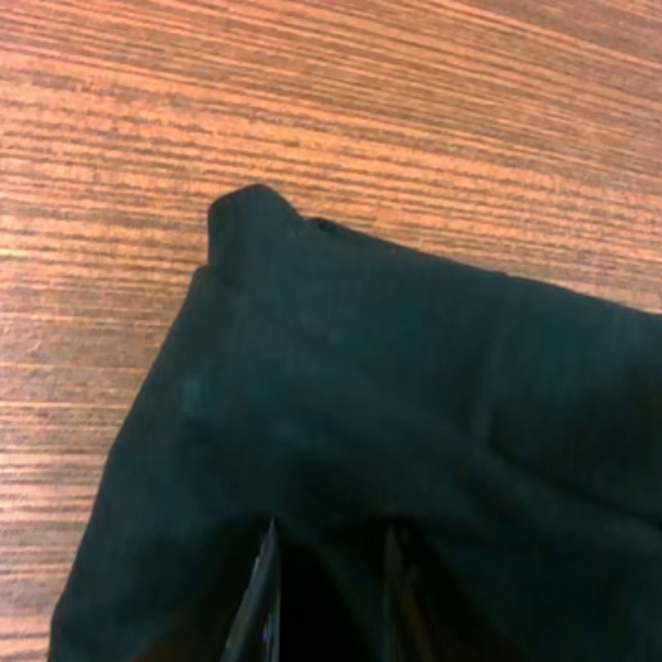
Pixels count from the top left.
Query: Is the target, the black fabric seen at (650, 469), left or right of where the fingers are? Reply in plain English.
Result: My answer: right.
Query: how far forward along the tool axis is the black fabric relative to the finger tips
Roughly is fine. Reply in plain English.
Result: Around 4 cm to go.
